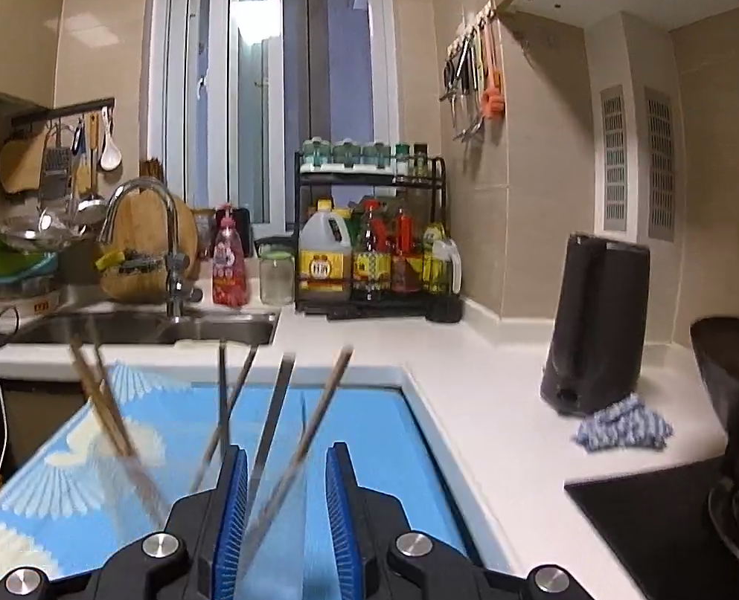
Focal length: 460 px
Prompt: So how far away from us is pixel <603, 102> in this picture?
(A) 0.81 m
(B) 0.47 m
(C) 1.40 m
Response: A

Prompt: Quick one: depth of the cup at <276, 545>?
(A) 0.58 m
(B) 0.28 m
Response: B

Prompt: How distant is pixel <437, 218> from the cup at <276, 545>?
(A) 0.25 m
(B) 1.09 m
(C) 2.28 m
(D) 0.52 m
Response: B

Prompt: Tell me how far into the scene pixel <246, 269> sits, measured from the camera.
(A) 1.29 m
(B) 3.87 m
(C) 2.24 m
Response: A

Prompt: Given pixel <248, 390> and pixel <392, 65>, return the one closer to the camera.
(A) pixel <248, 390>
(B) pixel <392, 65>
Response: A

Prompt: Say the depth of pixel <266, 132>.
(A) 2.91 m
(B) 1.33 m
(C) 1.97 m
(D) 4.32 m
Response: B

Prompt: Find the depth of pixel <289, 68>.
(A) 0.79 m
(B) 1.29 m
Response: B

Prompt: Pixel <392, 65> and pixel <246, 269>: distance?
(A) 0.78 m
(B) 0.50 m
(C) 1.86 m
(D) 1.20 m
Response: A

